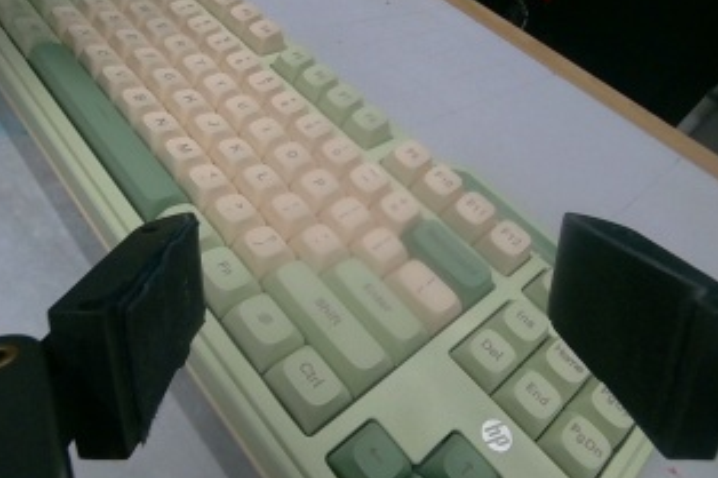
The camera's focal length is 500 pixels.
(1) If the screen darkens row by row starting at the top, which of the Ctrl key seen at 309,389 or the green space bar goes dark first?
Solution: The green space bar.
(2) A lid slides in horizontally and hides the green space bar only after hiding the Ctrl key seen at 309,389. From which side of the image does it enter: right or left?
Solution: Right.
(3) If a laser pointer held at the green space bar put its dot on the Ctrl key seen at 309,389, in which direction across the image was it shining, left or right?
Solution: Right.
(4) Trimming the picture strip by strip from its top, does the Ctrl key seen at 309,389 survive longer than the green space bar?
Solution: Yes.
